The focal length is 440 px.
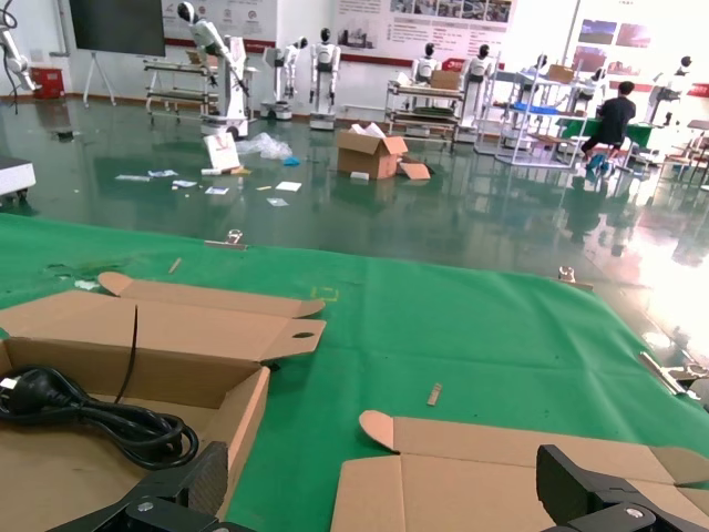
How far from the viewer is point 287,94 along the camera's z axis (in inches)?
242.64

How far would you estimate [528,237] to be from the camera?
3276 millimetres

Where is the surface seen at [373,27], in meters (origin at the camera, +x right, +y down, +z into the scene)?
(0.233, -3.316, 5.914)

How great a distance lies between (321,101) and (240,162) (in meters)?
2.463

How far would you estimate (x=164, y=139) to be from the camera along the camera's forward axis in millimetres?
4636

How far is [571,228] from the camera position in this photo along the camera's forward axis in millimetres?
3577

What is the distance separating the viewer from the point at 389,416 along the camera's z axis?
16.07 inches

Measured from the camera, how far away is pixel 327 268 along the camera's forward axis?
0.691 metres

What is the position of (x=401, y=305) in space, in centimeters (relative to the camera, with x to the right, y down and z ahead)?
(6.2, 5.1, 60.4)

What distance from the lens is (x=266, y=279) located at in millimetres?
639

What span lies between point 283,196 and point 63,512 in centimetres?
321.9

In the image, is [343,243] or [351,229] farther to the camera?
[351,229]

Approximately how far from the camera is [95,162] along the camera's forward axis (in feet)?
12.155

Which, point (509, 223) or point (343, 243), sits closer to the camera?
point (343, 243)

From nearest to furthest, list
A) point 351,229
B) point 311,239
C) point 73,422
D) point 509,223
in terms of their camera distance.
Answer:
point 73,422 → point 311,239 → point 351,229 → point 509,223

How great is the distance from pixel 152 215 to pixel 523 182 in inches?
145.78

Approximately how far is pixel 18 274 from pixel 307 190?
314.1 centimetres

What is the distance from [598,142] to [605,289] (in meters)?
3.429

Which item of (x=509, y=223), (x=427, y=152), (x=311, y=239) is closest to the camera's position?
(x=311, y=239)

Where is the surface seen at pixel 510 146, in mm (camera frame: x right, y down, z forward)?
(2048, -1632, 5783)

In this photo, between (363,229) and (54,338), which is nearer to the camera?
(54,338)

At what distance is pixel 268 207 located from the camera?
10.412ft

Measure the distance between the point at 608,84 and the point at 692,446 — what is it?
242.21 inches
